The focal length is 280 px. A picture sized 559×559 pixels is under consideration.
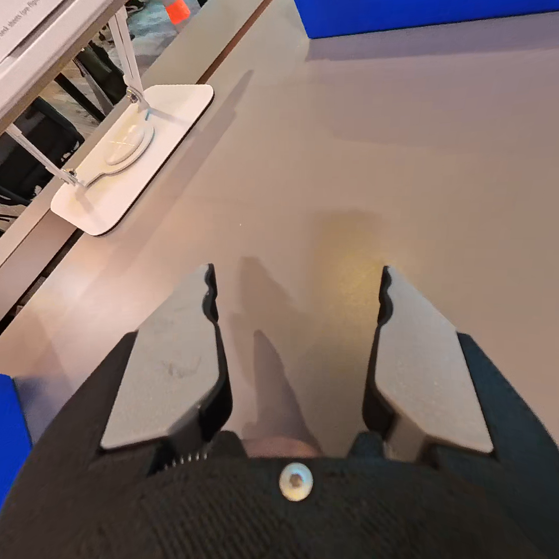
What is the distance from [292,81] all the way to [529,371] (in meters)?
0.32

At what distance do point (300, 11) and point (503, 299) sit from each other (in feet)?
1.09

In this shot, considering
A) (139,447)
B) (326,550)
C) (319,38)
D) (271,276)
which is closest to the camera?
(326,550)

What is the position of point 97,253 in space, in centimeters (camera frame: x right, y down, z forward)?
(-18.6, -2.6, 30.3)

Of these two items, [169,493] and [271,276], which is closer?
[169,493]

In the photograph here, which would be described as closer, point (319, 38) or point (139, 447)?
point (139, 447)

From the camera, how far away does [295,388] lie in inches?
6.16

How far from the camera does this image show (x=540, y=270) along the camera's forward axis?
129 millimetres

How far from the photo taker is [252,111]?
298 millimetres

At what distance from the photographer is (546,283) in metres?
0.13

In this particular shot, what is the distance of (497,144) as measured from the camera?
0.17 metres

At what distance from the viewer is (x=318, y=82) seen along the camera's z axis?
0.27m

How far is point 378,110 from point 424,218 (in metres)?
0.11

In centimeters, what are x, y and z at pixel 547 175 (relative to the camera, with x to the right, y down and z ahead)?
(15.1, -5.8, 14.7)

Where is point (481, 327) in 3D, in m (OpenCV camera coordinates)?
(0.101, 0.025, 0.130)

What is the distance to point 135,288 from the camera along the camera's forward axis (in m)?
0.25

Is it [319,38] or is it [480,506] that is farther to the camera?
[319,38]

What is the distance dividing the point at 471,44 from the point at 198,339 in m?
0.29

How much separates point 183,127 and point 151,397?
1.127 feet

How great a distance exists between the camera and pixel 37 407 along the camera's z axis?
0.787 feet

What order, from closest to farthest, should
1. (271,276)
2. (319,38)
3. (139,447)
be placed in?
(139,447) < (271,276) < (319,38)

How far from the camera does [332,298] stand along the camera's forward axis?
17.1 centimetres

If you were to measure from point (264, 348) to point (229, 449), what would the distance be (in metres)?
0.12
